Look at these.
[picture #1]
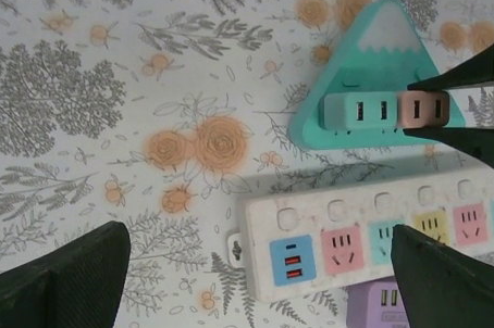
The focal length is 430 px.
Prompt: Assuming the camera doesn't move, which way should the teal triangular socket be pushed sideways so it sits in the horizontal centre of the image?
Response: left

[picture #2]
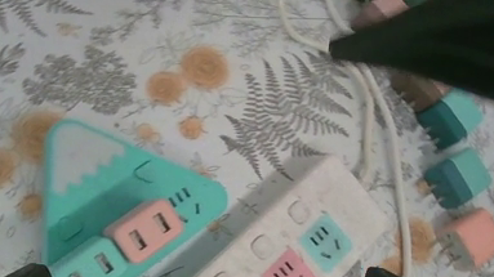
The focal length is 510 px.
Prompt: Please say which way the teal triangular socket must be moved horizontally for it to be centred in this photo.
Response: right

